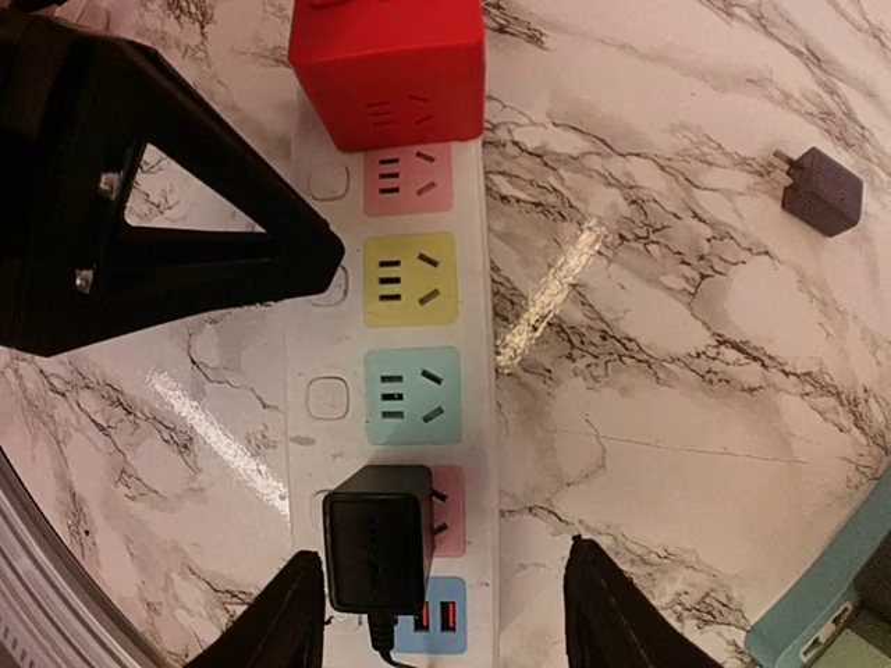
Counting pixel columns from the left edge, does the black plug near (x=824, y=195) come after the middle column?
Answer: Yes
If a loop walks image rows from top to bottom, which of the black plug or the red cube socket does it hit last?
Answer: The black plug
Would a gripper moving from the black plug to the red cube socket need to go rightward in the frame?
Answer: No
